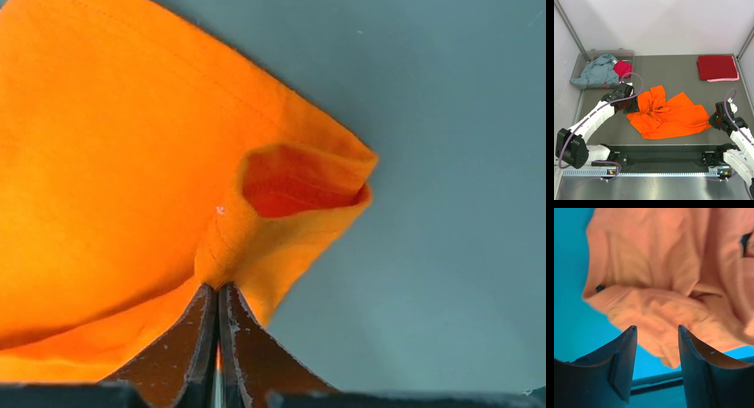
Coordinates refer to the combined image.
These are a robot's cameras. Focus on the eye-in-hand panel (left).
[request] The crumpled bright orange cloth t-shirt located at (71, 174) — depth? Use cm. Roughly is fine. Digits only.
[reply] 21
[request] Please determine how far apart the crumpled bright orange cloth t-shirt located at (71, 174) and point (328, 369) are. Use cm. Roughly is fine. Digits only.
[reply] 15
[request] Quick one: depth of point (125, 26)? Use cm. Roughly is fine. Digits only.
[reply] 19
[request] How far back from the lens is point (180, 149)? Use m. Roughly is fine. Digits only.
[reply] 0.20
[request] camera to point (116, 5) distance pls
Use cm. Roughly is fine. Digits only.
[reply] 18
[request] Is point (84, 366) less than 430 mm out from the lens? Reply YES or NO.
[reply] YES
